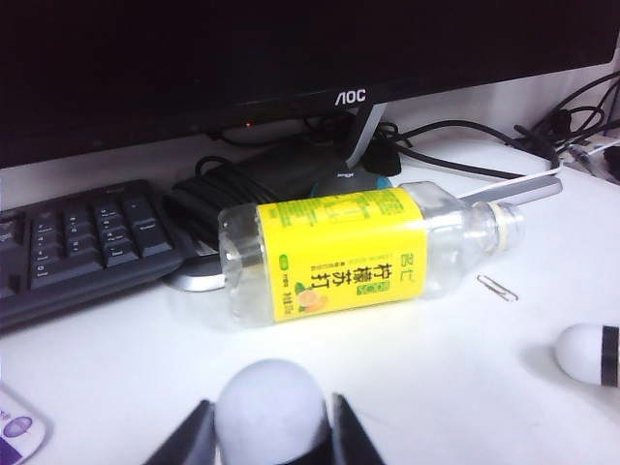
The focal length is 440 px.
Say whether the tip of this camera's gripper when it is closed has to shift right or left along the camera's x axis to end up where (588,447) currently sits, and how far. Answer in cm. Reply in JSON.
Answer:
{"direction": "right", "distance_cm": 11.5}

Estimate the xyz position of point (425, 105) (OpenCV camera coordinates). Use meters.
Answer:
(0.114, -0.136, 0.466)

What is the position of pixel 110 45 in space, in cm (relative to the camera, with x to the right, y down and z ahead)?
(-10.9, -9.9, 23.3)

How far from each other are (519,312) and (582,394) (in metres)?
0.056

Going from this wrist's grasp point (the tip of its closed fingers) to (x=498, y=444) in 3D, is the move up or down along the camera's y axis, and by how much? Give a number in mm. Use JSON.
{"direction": "down", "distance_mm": 46}

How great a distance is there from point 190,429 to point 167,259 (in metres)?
0.186

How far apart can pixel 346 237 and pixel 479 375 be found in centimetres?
8.9

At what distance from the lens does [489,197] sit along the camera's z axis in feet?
1.152

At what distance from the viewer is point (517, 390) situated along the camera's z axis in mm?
197

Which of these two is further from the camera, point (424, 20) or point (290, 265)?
point (424, 20)

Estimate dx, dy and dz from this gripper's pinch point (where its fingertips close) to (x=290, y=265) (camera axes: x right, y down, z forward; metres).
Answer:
(-0.005, -0.022, 0.120)

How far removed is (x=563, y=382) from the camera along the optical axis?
20.0 centimetres

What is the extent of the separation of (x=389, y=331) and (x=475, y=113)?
0.357m

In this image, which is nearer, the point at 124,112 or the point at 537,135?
the point at 124,112

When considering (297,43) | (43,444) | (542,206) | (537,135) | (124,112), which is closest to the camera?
(43,444)

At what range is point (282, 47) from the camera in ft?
0.886

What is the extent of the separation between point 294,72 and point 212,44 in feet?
0.175

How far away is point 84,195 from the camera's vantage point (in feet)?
1.099

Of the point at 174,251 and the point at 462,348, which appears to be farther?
the point at 174,251

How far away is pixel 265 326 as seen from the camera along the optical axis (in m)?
0.239

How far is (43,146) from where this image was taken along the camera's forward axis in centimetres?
24.2

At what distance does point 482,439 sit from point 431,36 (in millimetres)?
259

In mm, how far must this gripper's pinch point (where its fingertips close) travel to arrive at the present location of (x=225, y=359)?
132

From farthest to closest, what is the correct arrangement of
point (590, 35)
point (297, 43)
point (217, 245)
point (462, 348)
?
point (590, 35) > point (217, 245) > point (297, 43) > point (462, 348)

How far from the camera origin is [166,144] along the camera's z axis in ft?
1.196

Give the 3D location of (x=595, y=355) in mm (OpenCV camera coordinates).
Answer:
(118, 52, 188)

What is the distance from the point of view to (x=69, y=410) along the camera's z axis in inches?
7.76
